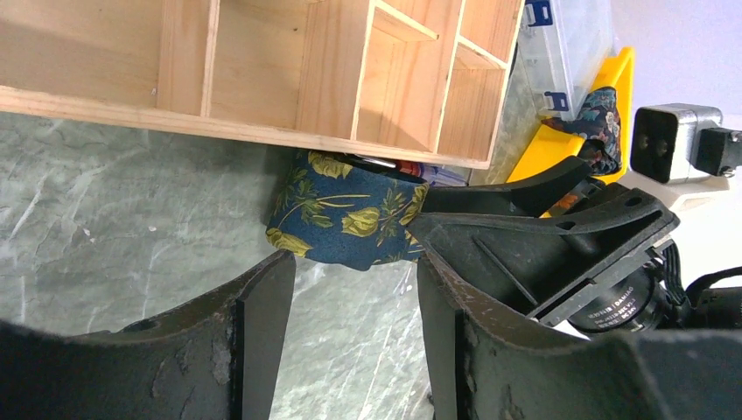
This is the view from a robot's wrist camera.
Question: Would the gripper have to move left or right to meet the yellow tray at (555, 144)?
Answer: right

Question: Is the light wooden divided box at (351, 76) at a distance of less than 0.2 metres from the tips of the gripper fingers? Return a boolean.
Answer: true

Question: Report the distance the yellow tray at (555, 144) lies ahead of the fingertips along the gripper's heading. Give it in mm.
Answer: roughly 267 millimetres

